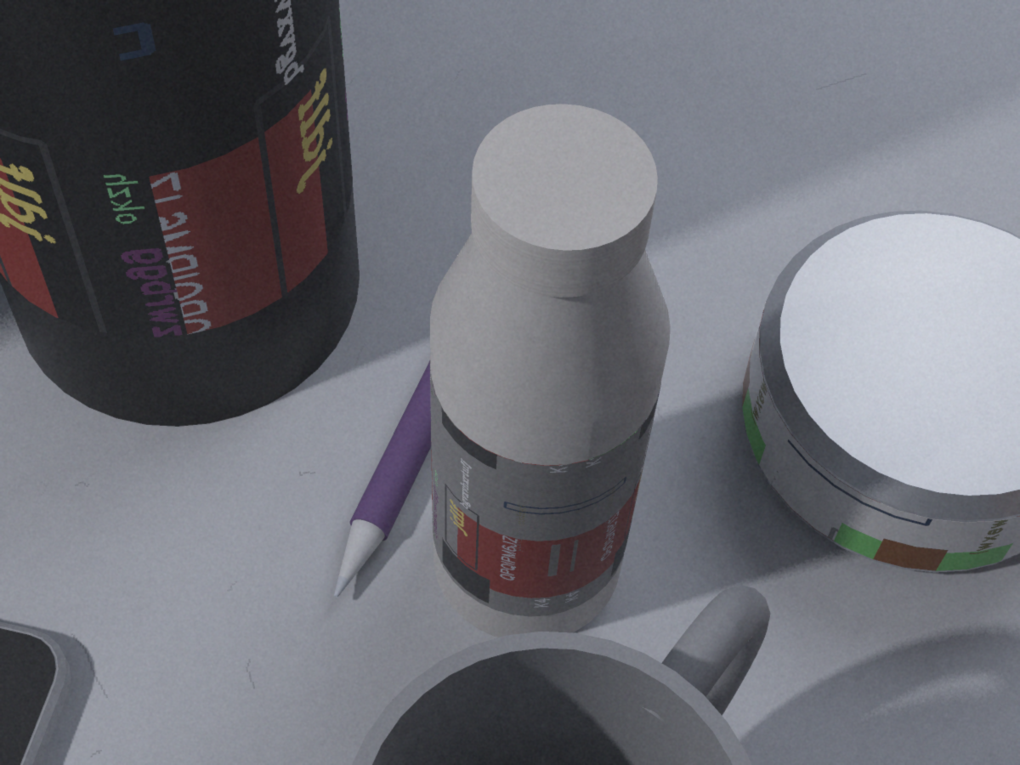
In camera coordinates, the spot at pixel (663,265) has a depth of 0.43 m.
In this image, the depth of the spot at pixel (304,242) is roughly 0.37 m.
The photo places the spot at pixel (885,381) at a depth of 0.37 m.
The 3D distance between the spot at pixel (886,353) and the bottle at (545,372) comes to 0.12 m.
Comparing the spot at pixel (886,353) and the bottle at (545,372), the smaller distance from the camera belongs to the bottle at (545,372).
For the spot at pixel (114,238) versus the spot at pixel (665,134), closer to the camera is the spot at pixel (114,238).
Relative to the camera, the spot at pixel (47,462) sits at a depth of 0.39 m.
